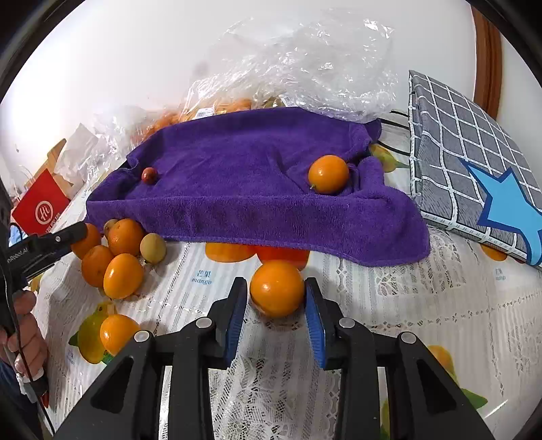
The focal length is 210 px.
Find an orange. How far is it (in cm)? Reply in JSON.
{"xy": [277, 287], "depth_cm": 10.2}
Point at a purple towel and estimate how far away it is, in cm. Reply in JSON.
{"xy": [232, 182], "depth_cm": 20.7}
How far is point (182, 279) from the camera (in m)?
0.146
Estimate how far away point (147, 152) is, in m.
0.276
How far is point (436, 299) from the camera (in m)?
0.103
